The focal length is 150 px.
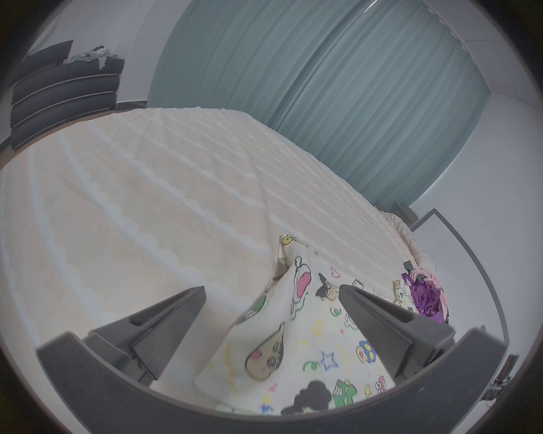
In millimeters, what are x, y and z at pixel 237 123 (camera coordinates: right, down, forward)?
(-153, -435, 608)

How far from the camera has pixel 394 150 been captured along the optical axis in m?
1.069

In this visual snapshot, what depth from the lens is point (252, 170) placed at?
13.21 inches

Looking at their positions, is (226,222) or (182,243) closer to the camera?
(182,243)

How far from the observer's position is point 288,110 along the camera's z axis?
3.571 feet

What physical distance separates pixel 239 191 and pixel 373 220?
0.789 metres

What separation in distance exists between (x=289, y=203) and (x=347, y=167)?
1.252 metres

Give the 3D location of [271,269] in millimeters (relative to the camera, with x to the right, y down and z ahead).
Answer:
(0, 66, 180)

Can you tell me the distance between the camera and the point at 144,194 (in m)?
0.150

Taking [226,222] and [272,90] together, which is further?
[272,90]

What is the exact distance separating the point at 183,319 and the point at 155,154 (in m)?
0.268

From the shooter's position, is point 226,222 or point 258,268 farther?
point 226,222

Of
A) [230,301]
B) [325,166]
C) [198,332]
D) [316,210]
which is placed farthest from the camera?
[325,166]

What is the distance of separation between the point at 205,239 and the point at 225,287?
0.196 ft

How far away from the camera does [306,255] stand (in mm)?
195

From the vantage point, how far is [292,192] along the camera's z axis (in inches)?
14.80

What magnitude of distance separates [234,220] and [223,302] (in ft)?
0.364

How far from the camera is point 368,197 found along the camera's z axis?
1.409 metres

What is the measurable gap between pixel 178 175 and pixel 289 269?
0.214 meters

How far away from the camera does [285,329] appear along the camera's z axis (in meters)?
0.118

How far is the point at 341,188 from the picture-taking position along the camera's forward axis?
30.58 inches

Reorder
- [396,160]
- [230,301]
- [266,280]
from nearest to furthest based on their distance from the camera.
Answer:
[230,301] → [266,280] → [396,160]

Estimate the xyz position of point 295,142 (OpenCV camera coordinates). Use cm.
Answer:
(22.4, -67.2, 123.5)
